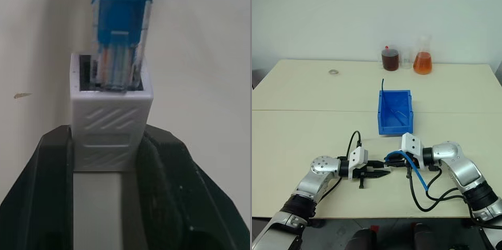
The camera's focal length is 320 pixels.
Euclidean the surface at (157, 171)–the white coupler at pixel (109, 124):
17 mm
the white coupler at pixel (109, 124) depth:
81 mm
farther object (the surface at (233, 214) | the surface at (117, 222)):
The surface at (117, 222)
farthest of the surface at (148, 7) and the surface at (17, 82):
The surface at (17, 82)
